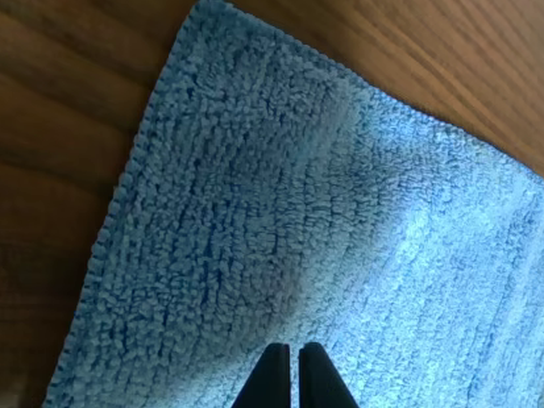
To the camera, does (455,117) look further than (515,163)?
No

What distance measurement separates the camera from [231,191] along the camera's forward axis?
106 millimetres

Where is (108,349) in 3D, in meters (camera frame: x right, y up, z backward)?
(-0.036, -0.032, -0.095)

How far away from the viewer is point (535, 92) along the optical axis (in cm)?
18.9

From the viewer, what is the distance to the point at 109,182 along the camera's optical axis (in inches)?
3.64

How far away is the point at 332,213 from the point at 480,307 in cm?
10.6

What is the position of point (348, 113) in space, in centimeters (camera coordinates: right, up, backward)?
(2.2, 2.6, -12.2)

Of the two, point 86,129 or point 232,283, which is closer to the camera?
point 86,129

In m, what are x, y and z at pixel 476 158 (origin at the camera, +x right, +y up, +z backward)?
(0.078, 0.017, -0.160)

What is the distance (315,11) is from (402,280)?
0.09 metres

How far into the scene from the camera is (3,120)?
8.0 centimetres

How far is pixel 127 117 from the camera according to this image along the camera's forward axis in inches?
3.61

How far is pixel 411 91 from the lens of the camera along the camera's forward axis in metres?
0.14

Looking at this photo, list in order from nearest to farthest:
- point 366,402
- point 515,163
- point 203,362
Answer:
1. point 203,362
2. point 366,402
3. point 515,163

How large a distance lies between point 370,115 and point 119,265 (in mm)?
82

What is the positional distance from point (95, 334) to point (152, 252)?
21 mm

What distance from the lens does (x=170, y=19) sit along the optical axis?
3.66 inches

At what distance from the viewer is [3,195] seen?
0.268 feet

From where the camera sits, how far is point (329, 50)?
11.9cm

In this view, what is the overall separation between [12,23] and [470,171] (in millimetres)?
147

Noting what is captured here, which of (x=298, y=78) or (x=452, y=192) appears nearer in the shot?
(x=298, y=78)

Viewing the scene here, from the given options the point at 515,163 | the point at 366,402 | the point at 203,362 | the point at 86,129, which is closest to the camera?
the point at 86,129

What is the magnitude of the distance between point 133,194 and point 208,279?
28mm
